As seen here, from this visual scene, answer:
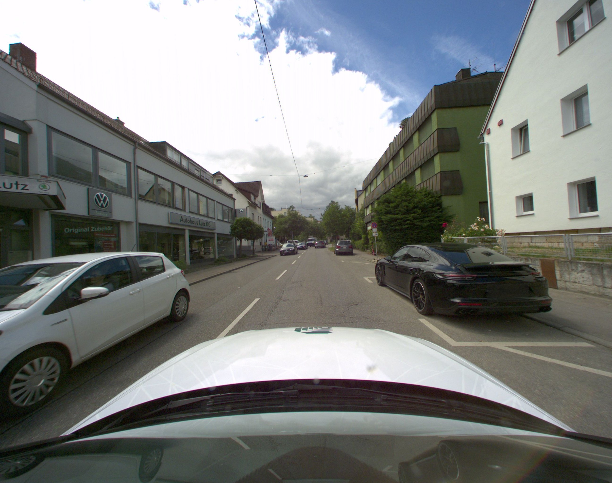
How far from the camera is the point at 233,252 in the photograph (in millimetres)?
28620

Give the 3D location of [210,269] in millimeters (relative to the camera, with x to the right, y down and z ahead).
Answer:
(-5895, 1735, 13594)

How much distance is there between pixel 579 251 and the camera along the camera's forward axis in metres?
6.04

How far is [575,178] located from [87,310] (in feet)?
41.0

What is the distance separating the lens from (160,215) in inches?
588

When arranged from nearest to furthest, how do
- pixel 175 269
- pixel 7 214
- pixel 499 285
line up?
pixel 499 285
pixel 175 269
pixel 7 214

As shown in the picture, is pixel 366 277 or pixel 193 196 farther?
pixel 193 196

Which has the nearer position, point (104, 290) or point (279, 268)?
point (104, 290)

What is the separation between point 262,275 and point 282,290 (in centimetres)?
362

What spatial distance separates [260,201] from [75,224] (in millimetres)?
32783

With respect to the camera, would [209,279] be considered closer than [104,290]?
No

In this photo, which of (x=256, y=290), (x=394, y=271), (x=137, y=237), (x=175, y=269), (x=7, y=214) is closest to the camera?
(x=175, y=269)

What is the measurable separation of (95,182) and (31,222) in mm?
3139

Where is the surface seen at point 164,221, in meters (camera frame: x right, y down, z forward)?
(-9.79, -1.22, 15.42)

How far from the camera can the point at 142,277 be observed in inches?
152

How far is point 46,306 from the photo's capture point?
2.51 metres

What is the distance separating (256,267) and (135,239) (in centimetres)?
683

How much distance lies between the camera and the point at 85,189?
33.2 ft

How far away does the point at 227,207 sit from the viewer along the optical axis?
26774 mm

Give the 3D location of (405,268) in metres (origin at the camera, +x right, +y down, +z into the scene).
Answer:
(2.26, 0.68, 5.45)

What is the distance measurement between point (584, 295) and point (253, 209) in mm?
37516

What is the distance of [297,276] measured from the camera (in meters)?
9.59

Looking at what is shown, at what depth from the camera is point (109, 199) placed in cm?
1118
